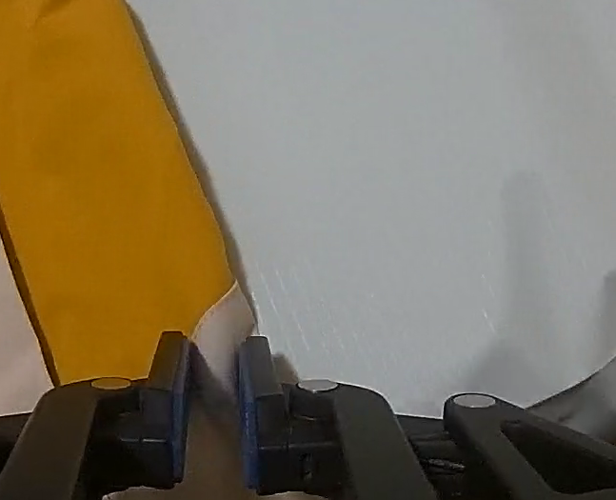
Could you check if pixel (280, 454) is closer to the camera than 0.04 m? Nope
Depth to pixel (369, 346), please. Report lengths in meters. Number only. 0.176
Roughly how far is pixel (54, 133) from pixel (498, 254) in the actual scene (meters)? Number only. 0.126
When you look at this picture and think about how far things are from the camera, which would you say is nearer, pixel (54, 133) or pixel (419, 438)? pixel (419, 438)
